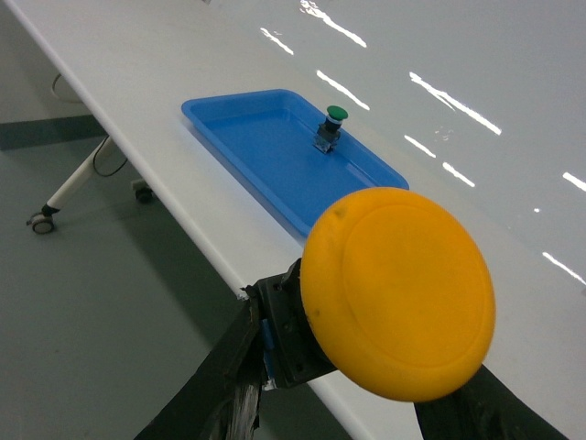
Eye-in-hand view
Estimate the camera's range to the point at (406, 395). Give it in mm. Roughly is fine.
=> About 60 mm
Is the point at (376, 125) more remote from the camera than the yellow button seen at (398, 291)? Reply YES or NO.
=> YES
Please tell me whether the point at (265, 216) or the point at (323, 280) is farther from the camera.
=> The point at (265, 216)
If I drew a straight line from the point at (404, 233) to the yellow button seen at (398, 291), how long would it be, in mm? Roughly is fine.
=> About 11 mm
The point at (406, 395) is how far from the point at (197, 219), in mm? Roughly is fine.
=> About 418 mm
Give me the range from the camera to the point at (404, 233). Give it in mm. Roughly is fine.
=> About 66 mm
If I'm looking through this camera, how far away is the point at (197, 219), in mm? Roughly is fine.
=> About 451 mm
